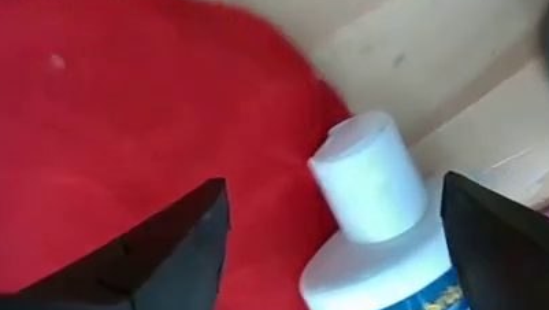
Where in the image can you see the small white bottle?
[393, 253]

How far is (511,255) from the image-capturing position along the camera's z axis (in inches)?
2.95

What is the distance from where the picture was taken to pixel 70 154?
0.12 meters

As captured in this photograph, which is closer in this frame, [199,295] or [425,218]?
[199,295]

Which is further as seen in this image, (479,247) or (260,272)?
(260,272)

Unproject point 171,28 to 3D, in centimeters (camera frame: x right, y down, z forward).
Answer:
(-2.6, -3.3, 11.5)

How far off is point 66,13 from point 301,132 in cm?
6.9

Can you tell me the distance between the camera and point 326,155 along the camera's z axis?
129 mm

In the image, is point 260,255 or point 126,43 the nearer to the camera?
point 126,43

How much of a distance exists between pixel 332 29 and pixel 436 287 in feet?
0.26

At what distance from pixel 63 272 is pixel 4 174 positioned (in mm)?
63

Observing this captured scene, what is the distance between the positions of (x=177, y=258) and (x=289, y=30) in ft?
0.25

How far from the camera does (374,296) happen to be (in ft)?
0.41

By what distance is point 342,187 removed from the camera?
12.9 cm

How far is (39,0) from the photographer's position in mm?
108

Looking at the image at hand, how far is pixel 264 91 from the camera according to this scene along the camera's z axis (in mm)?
125

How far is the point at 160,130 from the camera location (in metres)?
0.12

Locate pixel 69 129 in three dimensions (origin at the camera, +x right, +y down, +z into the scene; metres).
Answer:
(-0.052, -0.007, 0.117)
